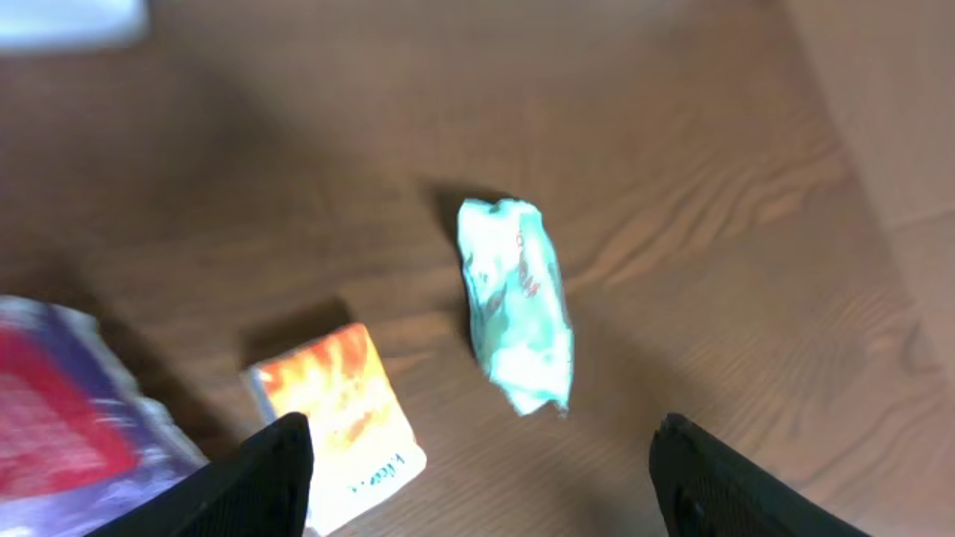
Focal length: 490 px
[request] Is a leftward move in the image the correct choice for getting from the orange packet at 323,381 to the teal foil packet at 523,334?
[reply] No
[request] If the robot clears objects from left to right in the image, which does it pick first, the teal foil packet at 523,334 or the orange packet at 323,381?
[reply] The orange packet
